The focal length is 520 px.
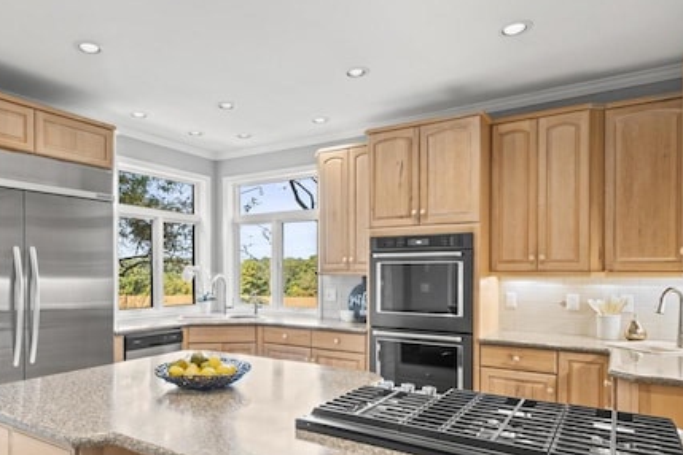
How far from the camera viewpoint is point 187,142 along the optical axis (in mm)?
4943

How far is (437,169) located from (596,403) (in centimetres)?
178

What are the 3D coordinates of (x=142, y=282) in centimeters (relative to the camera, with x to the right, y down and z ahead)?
(-184, 50, 459)

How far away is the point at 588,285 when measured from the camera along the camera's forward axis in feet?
12.6

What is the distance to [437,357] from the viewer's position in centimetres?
363

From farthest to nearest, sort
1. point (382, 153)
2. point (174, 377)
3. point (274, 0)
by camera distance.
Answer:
point (382, 153) > point (274, 0) > point (174, 377)

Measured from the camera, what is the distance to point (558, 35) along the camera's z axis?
3045mm

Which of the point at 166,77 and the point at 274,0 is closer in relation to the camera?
the point at 274,0

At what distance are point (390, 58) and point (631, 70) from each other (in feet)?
5.13

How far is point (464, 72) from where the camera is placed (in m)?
3.52

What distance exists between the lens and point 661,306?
3398mm

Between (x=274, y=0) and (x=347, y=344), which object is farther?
(x=347, y=344)

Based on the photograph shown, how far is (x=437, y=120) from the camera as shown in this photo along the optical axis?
384 centimetres

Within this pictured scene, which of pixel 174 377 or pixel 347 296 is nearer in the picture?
pixel 174 377

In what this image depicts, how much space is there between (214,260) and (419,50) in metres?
3.13

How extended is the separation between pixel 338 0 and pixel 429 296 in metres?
2.04

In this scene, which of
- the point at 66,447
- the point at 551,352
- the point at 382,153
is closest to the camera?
the point at 66,447

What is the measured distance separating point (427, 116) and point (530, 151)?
3.03ft

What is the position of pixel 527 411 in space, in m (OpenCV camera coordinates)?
(0.52, 0.52, 1.50)

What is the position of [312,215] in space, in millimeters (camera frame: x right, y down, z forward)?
(-289, -107, 5033)

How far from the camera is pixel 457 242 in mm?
3665

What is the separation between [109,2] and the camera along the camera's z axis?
2.42m

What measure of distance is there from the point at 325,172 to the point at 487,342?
6.43 feet
